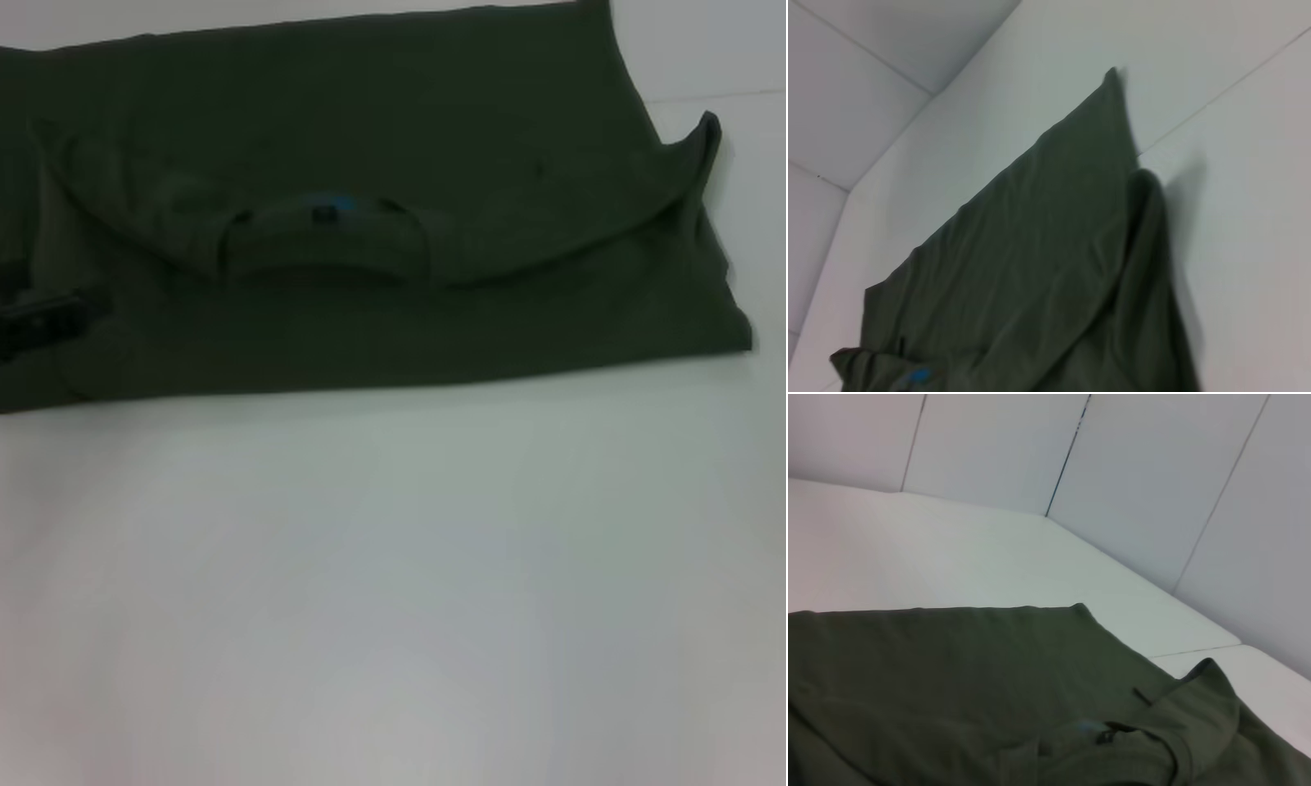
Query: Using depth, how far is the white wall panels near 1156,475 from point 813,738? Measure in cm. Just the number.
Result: 89.6
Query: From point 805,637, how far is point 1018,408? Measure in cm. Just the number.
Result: 76.6
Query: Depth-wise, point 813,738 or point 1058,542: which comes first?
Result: point 813,738
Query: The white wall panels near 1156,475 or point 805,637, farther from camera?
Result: white wall panels near 1156,475
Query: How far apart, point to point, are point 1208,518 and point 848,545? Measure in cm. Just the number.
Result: 66.8
